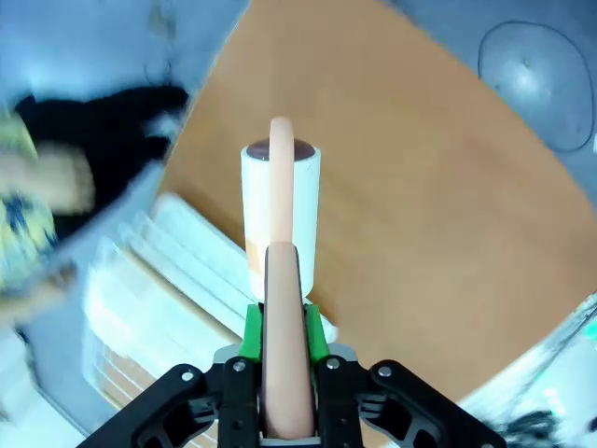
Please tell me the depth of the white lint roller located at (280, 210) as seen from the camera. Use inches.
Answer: 7.4 inches
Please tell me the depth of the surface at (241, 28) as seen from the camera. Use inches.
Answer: 14.1 inches
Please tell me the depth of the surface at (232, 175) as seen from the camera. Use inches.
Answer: 16.3 inches
